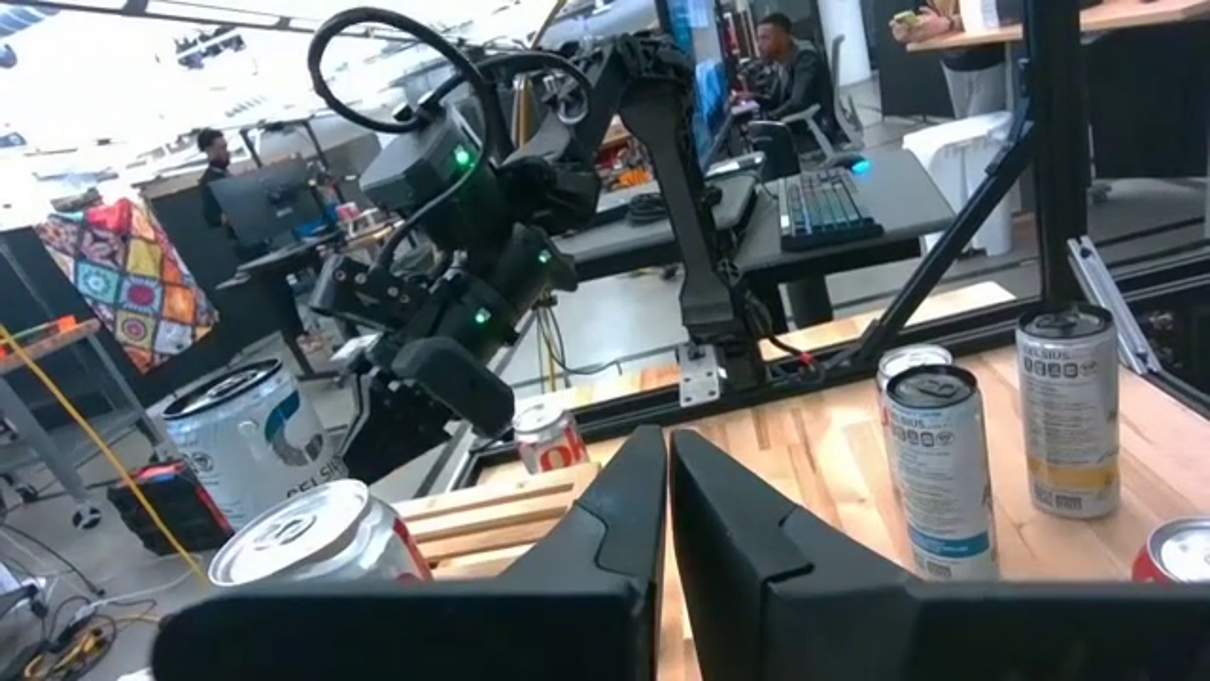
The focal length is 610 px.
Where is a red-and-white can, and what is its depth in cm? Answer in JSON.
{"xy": [553, 447], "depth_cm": 61.3}
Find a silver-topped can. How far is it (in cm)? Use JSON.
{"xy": [329, 538], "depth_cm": 20.0}
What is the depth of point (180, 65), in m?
4.599
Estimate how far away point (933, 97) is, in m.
3.854
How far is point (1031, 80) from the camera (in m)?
0.580
